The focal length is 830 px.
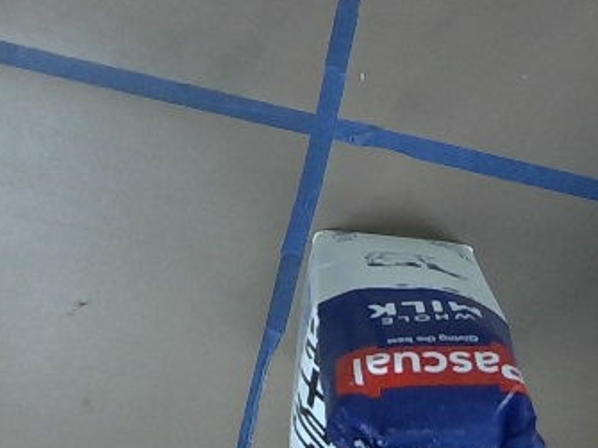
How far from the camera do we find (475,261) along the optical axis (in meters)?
0.368

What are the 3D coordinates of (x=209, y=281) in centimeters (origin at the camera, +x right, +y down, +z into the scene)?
(-4.3, 2.7, 40.0)

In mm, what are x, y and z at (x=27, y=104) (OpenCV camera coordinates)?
(-122, -54, 383)

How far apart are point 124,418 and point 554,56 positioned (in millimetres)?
271

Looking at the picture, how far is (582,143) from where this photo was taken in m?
0.374

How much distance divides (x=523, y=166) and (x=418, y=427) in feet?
0.641

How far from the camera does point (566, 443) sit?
1.354 feet

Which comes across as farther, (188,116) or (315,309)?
(188,116)

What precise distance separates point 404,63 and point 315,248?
0.092 m

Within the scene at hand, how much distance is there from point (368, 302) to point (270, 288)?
134mm

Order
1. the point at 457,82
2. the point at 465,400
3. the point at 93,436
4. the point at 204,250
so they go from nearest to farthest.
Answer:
the point at 465,400, the point at 457,82, the point at 204,250, the point at 93,436

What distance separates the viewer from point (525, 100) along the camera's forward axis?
0.371 m

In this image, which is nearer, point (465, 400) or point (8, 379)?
point (465, 400)

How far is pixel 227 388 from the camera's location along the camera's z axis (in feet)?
1.358

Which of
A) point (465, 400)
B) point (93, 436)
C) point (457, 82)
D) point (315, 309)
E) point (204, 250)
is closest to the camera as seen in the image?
point (465, 400)

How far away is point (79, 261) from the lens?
0.401 meters

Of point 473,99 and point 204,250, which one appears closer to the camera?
point 473,99

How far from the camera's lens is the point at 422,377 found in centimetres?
22.5

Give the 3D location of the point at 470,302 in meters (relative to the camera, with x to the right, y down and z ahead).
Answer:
(0.057, 0.026, 0.272)

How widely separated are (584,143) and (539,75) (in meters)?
0.038

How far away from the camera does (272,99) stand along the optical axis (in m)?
0.377

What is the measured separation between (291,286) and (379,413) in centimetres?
18.4

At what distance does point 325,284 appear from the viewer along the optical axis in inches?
12.02
